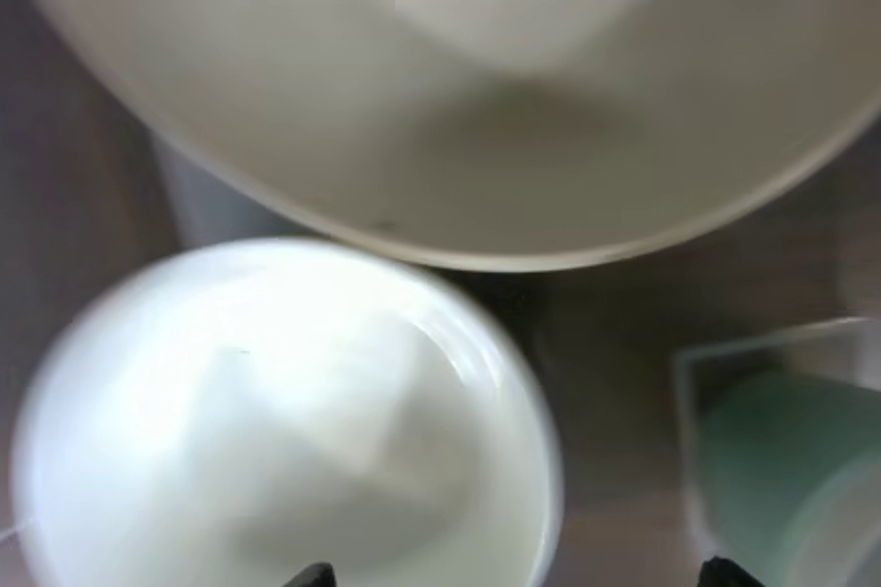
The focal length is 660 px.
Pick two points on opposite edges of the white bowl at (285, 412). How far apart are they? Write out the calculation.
Real size ≈ 12.3 cm
Edges: (20, 427), (558, 521)
Size in pixels = sqrt((558 - 20)^2 + (521 - 427)^2) = 546 px
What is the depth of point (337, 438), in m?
0.198
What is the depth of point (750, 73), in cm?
14.9
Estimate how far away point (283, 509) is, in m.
0.192
